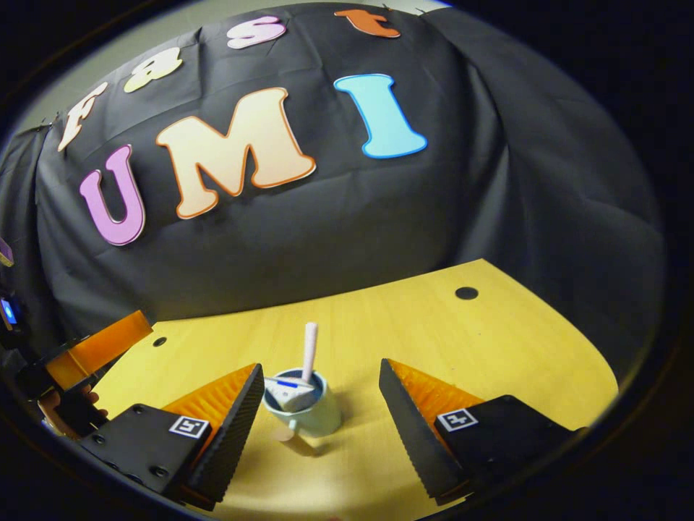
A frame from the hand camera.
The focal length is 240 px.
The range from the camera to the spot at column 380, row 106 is 44.1 centimeters.
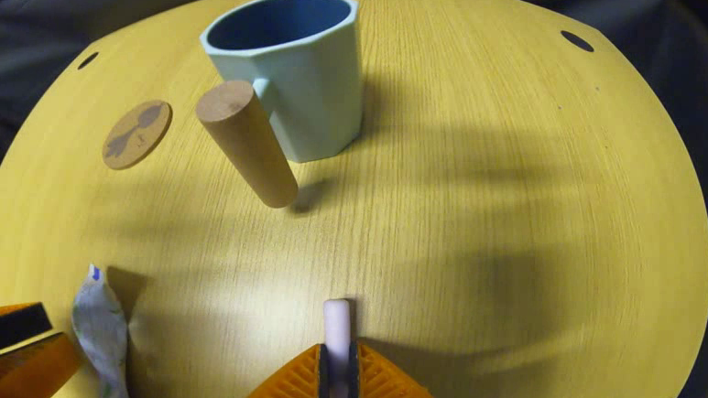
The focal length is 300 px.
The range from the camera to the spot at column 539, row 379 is 12.0 centimeters.
